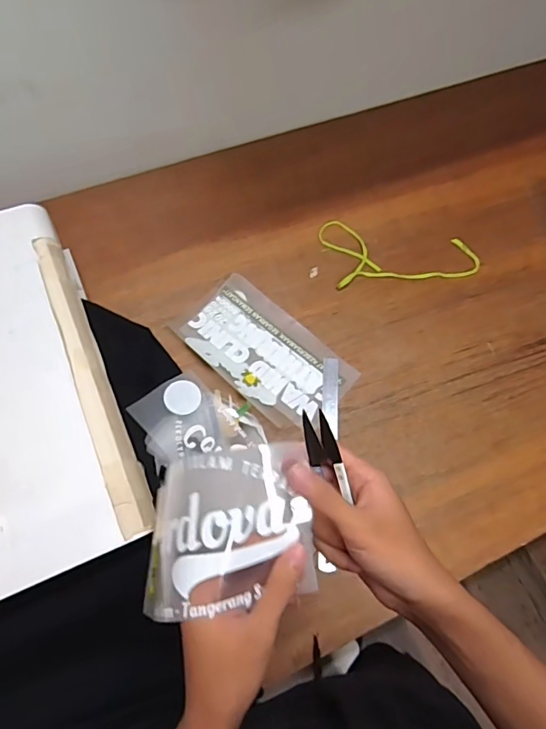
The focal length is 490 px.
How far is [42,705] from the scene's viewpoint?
59.8cm

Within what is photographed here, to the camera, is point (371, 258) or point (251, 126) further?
point (251, 126)

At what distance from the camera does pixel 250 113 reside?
108.6cm

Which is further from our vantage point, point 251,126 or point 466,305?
point 251,126

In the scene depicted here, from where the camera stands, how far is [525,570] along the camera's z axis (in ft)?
4.79

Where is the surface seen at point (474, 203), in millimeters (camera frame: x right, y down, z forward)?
(409, -326, 993)

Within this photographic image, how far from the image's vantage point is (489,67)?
1621mm

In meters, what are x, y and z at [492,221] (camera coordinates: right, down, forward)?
(0.437, -0.283, 0.975)

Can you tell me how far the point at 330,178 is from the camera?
1.00 meters

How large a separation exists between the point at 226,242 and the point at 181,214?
11.2 centimetres

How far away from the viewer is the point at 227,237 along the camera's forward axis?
0.91 m

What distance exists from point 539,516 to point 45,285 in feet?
2.59

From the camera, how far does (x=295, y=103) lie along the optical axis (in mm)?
1082

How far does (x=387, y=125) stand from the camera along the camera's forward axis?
109.6 cm

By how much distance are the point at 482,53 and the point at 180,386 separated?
62.80 inches

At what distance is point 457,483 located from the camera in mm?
770

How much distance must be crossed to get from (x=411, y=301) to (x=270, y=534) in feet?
2.08

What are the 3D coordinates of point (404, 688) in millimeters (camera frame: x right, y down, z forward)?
(138, 342, 517)

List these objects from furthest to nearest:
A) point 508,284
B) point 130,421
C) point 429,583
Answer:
point 508,284 → point 130,421 → point 429,583

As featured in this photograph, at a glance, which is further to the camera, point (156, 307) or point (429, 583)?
point (156, 307)

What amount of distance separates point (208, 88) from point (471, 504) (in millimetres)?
965

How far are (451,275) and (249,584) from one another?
2.423 ft

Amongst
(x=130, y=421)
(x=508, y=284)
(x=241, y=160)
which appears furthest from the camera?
(x=241, y=160)
